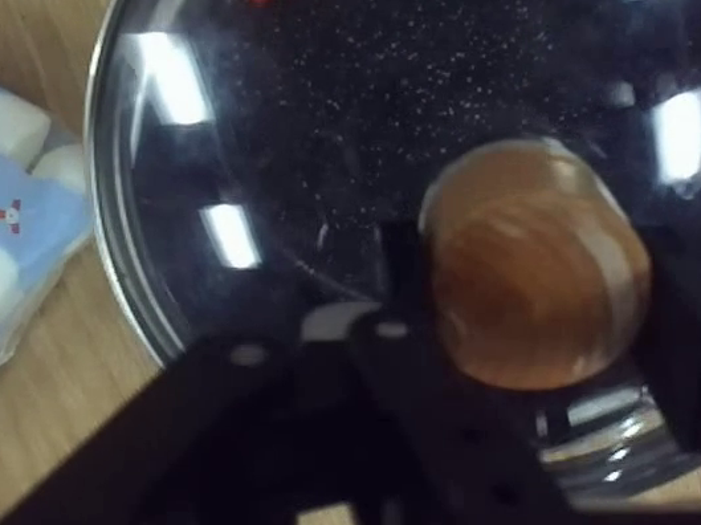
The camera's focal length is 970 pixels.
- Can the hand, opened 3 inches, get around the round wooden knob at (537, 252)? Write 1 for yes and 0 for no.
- 1
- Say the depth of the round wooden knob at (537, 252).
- 143 millimetres
